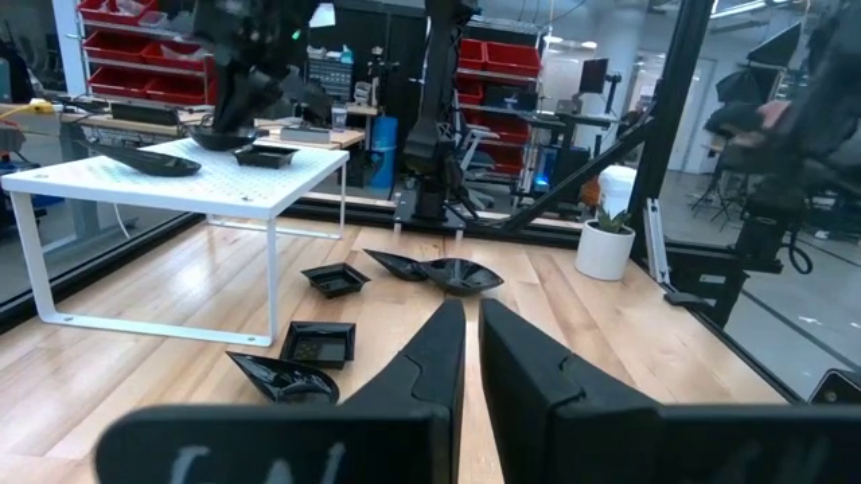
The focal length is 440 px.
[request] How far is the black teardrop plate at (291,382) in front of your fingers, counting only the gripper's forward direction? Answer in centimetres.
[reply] Roughly 17.8 cm ahead of the tips.
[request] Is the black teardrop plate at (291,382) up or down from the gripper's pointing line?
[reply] You'd move down.
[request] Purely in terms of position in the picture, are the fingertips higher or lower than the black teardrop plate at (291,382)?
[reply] The fingertips are higher in the picture.
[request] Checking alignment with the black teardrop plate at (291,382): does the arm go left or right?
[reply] Left, judging by the image.
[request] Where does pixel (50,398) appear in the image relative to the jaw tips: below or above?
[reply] In the image, pixel (50,398) is below the jaw tips.
